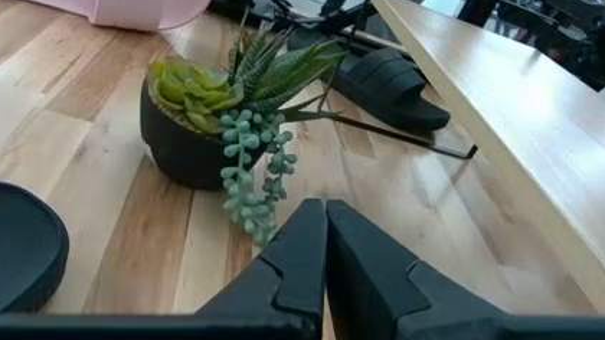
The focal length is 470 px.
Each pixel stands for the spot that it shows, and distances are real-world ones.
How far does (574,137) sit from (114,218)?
0.298 meters

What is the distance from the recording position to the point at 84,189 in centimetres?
30.3

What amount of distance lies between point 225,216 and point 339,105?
0.280 meters

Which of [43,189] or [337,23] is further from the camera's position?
[337,23]

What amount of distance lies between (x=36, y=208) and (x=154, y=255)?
75mm

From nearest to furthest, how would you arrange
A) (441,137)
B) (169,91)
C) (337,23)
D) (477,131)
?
(477,131)
(169,91)
(441,137)
(337,23)

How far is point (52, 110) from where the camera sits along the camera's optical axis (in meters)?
0.357

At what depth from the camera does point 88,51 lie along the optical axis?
452 mm

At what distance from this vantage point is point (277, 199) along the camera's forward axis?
35.1 centimetres

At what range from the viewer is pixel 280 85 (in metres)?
0.321

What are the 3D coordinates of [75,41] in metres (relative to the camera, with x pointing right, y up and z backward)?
(-0.230, 0.131, -0.458)

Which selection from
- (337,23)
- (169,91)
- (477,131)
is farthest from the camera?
(337,23)

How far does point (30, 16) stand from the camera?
0.465 meters

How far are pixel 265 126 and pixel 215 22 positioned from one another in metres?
0.392

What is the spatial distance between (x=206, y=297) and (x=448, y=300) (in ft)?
0.755

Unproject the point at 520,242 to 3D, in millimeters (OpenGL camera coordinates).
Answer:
(214, -71, -466)

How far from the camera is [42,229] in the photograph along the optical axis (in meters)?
0.225

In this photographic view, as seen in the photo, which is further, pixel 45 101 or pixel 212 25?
pixel 212 25

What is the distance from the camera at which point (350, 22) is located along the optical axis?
74.1 centimetres

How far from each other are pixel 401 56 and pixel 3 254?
1.623 feet

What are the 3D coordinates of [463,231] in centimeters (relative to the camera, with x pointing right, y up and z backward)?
(15.0, -5.6, -44.3)

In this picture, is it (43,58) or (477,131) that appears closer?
(477,131)

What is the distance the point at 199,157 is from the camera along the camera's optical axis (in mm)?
313
